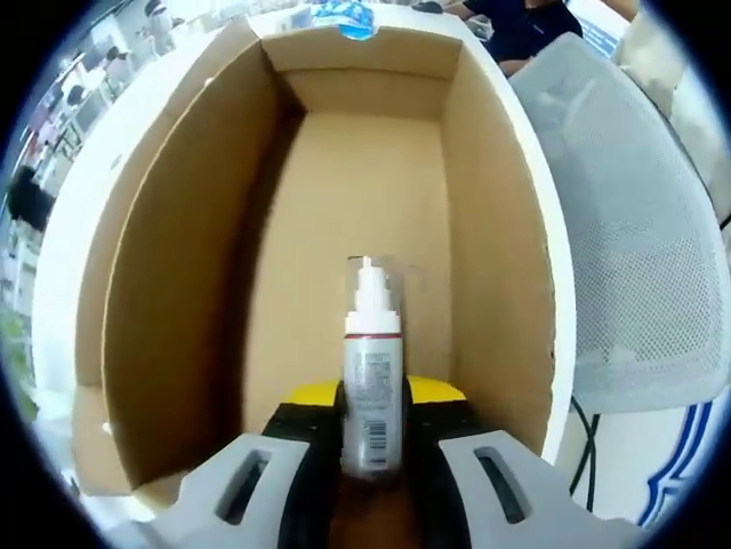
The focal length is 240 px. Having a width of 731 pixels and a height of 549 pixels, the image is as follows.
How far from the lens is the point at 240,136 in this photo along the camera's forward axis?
0.125 m

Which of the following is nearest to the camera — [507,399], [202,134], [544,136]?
[507,399]

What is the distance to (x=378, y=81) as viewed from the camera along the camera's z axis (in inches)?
5.97

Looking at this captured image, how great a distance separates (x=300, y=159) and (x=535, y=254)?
6.71 inches

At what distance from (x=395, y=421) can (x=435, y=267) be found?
94 mm

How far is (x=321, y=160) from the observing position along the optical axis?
167 mm

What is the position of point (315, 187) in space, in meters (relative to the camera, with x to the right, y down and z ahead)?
(-0.042, -0.060, 0.160)

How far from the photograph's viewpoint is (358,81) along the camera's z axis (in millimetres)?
153

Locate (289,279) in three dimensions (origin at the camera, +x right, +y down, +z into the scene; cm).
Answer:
(-5.2, 0.4, 14.1)

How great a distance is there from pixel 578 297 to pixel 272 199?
26.8cm

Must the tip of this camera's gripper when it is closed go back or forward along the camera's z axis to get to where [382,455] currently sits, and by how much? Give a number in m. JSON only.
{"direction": "back", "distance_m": 0.037}

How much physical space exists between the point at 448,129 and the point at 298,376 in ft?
0.669

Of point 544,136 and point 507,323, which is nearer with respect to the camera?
point 507,323

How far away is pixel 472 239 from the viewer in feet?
0.392

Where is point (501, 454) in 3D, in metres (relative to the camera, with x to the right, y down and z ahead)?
(0.035, 0.050, 0.046)

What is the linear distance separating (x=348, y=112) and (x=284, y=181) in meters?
0.092

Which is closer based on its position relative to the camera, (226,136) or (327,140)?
(226,136)

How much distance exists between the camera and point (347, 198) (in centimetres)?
15.8

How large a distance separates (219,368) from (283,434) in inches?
3.58

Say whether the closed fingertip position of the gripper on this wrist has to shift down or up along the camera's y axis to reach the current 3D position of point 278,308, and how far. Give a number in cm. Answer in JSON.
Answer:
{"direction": "up", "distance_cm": 2.9}

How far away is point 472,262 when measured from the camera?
0.388ft

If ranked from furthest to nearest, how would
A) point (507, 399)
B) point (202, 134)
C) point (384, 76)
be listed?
point (384, 76)
point (202, 134)
point (507, 399)

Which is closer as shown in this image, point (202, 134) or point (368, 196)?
point (202, 134)

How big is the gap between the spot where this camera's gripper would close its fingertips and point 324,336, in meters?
0.031

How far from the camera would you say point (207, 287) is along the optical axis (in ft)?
0.375

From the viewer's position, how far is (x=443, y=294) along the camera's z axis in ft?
0.477

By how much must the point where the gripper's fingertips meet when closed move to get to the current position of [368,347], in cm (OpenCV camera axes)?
(0.0, -1.6, -1.5)
